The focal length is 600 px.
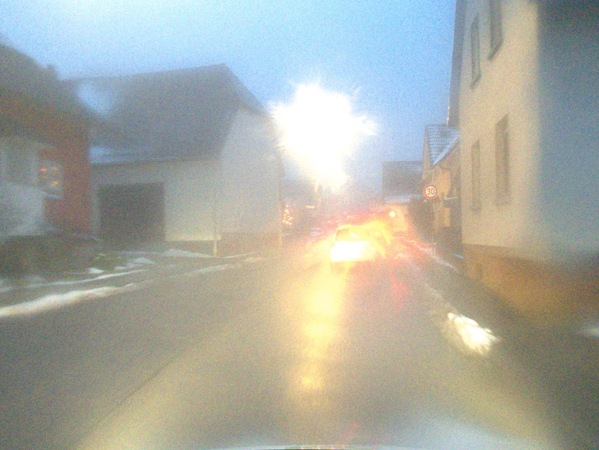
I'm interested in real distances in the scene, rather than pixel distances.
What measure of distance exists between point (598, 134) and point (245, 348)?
545 cm

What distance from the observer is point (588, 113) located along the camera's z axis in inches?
323

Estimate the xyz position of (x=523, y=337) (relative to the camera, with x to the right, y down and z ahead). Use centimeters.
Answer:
(282, 134, 761)

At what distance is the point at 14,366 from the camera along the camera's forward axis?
20.8ft

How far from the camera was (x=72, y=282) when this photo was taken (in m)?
15.7

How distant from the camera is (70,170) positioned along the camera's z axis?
21.6 metres

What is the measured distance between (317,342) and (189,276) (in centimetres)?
1107

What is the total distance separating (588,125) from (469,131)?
6.52 metres

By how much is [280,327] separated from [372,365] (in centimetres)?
253

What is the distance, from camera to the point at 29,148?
16791mm

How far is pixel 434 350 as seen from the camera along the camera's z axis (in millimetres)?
7288

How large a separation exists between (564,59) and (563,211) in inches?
81.7

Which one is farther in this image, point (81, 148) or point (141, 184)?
point (141, 184)

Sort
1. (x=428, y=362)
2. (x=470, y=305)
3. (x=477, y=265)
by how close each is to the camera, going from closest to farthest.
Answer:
(x=428, y=362) → (x=470, y=305) → (x=477, y=265)

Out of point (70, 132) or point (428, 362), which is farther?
point (70, 132)

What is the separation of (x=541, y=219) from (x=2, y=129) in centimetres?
1312

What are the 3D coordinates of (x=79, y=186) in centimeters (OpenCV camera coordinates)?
(-805, -135, 2217)

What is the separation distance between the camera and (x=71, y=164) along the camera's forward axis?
21.6 m

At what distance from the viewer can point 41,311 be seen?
10.4 metres

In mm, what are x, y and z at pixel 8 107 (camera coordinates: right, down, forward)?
(-8678, -3316, 18014)

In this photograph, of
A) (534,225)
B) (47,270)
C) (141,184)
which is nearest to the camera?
(534,225)

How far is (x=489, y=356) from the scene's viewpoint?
7.11m

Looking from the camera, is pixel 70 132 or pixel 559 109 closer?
pixel 559 109
